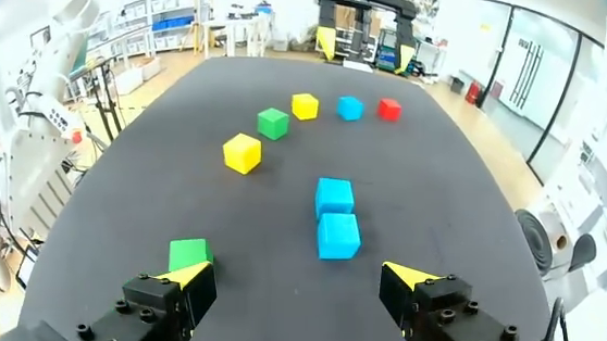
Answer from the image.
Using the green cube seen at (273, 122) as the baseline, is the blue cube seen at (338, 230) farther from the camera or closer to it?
Closer
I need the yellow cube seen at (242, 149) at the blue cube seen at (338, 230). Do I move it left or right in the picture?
Right
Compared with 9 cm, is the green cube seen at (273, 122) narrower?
Yes
